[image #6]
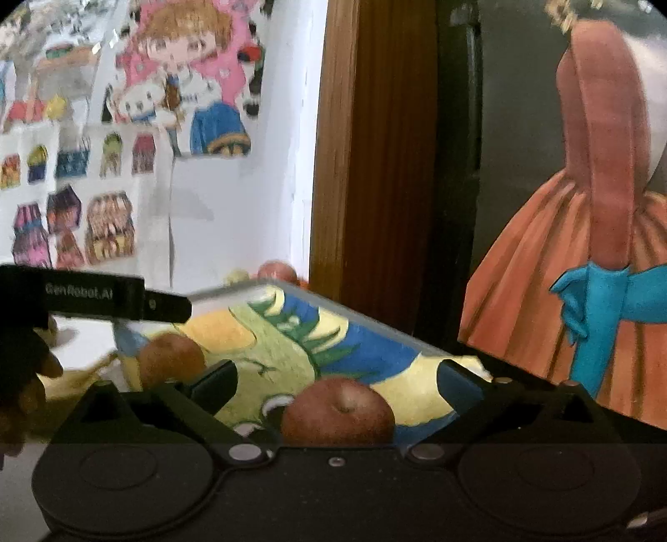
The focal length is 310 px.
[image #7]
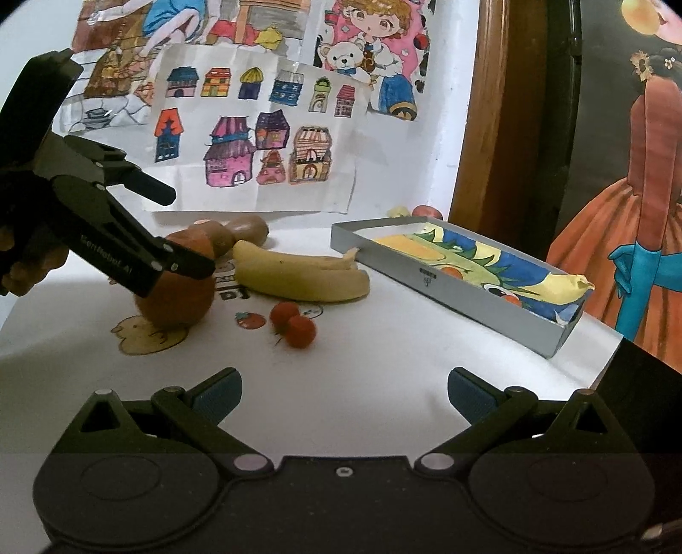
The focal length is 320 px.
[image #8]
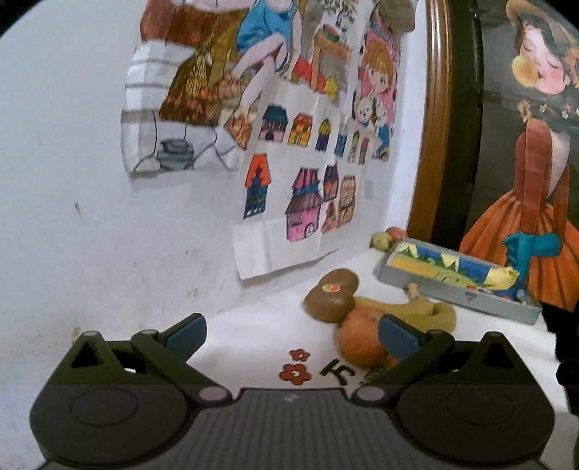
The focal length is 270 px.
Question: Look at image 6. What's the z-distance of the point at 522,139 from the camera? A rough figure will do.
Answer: 16 in or so.

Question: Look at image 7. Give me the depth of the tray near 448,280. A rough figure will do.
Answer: 13 in from the camera.

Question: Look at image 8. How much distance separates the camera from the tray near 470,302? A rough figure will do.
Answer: Approximately 16 in.

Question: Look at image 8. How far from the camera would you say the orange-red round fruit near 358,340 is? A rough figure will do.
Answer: Depth: 10 in.

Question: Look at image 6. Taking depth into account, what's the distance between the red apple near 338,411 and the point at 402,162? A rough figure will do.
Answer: Approximately 17 in.

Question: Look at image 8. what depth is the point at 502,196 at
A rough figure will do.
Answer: 28 in.

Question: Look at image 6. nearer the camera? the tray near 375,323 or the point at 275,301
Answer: That's the tray near 375,323.

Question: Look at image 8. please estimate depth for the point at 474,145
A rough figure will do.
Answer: 29 in, roughly.

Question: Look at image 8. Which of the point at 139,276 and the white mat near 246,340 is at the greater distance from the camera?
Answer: The white mat near 246,340 is further away.

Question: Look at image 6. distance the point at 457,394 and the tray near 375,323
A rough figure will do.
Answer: It's about 10 in.

